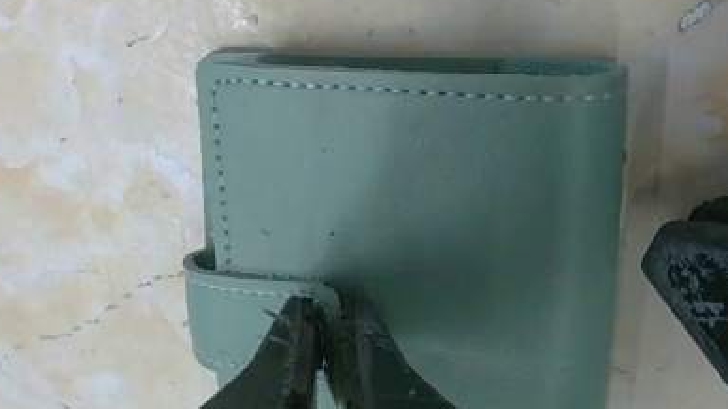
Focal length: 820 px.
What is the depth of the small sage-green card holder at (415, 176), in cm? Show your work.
Real size ≈ 7.4 cm
Edges: (207, 248), (613, 272)
Apparent size = √((613 − 207)² + (272 − 248)²) = 407 px
Depth = focal length × real size / apparent size = 820 × 7.4 / 407 = 14.9 cm
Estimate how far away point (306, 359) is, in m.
0.115
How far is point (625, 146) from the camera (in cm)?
14.0
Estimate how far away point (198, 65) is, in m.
0.147
